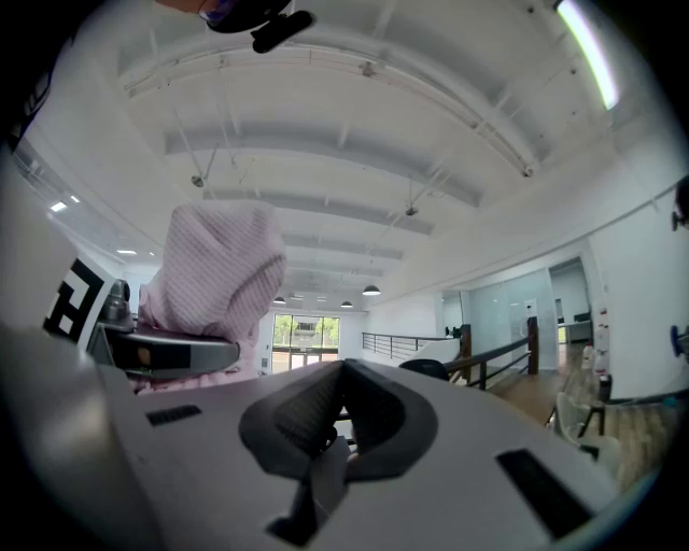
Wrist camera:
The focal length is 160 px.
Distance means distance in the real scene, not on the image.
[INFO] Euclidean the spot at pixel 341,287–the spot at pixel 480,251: 4.95 meters.
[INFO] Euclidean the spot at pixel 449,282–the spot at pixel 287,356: 6.09 meters.
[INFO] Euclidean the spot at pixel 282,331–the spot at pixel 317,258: 3.22 meters.
